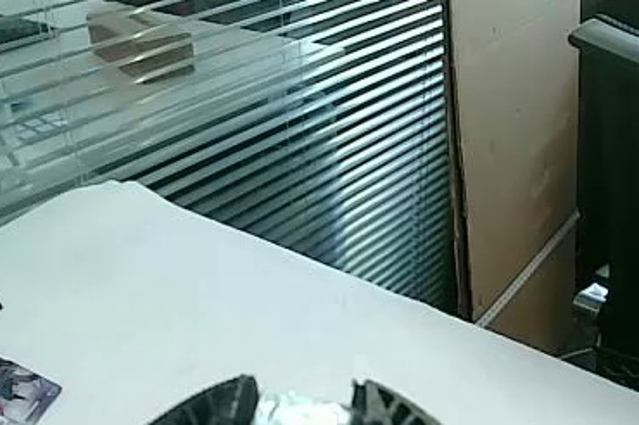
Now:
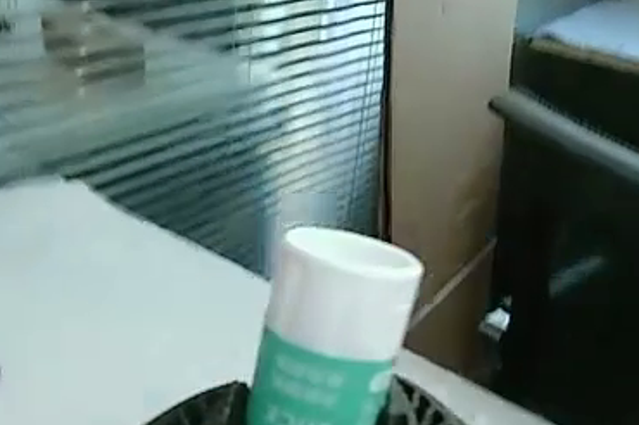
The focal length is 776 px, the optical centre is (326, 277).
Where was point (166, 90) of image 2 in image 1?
[218, 76]
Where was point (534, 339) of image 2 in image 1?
[636, 308]
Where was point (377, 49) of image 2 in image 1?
[434, 11]
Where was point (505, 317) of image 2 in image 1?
[601, 290]
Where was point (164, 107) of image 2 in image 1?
[216, 96]
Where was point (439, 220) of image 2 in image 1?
[515, 188]
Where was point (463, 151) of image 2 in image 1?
[536, 112]
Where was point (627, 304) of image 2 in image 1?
out of view
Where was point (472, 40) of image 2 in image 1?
out of view
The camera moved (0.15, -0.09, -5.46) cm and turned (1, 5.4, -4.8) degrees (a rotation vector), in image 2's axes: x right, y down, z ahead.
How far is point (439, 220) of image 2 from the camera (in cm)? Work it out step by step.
In image 1: (515, 188)
Lens distortion: small
Corrected for the turn = (515, 188) rotated by (-1, -5.4, 4.8) degrees = (445, 216)
Parallax in x = 445 - 439 = 6 px, too small to triangulate
Depth by eye ≈ 134.2 cm
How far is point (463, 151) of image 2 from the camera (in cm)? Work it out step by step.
In image 1: (536, 112)
Lens distortion: small
Corrected for the turn = (536, 112) rotated by (-1, -5.4, 4.8) degrees = (471, 144)
Parallax in x = 471 - 463 = 8 px, too small to triangulate
Depth by eye ≈ 135.5 cm
